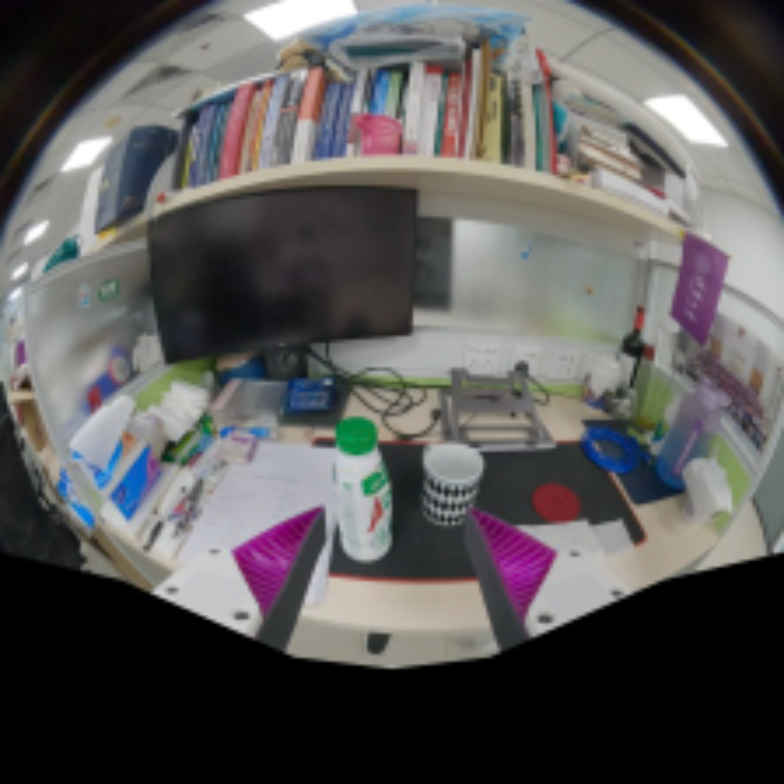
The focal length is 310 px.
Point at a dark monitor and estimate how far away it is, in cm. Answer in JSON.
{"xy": [281, 271], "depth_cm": 53.8}
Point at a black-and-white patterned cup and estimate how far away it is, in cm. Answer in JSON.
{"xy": [453, 484], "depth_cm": 36.6}
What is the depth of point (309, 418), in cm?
63.7
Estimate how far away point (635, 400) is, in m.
0.57
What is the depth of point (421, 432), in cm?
60.0
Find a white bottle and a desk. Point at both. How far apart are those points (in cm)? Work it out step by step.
White bottle: at (362, 495), depth ≈ 28.9 cm
Desk: at (393, 603), depth ≈ 30.1 cm
Difference in the image plane ≈ 15.5 cm
Depth difference = 30.1 − 28.9 = 1.2 cm
Total distance = √(difference in the image plane² + depth difference²) = √(15.5² + 1.2²) = 15.5 cm
